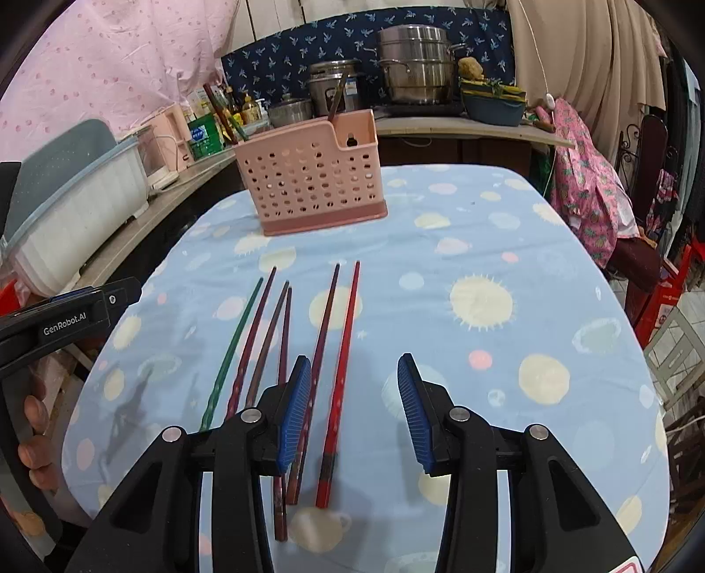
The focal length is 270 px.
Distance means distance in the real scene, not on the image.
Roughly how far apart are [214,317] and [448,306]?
248 millimetres

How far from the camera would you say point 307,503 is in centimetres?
14.0

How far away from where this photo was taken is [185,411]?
201 millimetres

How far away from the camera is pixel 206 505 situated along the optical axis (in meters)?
0.14

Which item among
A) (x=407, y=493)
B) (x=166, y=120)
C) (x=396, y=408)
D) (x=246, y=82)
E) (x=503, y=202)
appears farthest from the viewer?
(x=246, y=82)

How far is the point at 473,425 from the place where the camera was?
0.07 meters

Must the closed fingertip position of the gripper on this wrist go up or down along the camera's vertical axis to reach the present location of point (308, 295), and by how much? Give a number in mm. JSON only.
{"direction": "up", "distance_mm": 37}

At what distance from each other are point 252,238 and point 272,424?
0.37 metres

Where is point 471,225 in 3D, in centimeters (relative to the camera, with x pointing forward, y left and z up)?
(32.0, -15.0, 9.1)

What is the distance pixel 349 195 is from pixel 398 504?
33.9 centimetres

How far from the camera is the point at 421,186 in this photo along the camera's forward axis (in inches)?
16.70

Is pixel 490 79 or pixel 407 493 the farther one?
pixel 490 79

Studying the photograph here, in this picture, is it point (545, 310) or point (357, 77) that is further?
point (357, 77)

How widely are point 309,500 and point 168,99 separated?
132.3 centimetres

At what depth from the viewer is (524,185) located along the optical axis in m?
0.39

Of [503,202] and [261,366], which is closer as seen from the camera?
[261,366]

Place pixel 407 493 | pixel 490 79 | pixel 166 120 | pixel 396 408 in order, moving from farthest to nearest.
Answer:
pixel 490 79 → pixel 166 120 → pixel 396 408 → pixel 407 493

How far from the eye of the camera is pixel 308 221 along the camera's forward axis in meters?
0.37

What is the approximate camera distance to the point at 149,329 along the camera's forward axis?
11.36 inches

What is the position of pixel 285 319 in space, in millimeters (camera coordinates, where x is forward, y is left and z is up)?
(257, 67, -22)

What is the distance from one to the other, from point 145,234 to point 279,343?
418 mm

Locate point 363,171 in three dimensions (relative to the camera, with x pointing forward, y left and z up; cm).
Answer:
(32.2, -1.2, 15.9)

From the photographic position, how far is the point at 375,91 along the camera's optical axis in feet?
3.40

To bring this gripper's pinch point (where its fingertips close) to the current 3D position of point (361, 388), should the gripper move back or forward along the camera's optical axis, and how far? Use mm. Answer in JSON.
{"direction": "forward", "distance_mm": 69}

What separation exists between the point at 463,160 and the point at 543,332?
0.82 m

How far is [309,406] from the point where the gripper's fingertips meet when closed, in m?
0.09

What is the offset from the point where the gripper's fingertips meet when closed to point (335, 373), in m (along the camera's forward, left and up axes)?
(0.082, 0.016, -0.025)
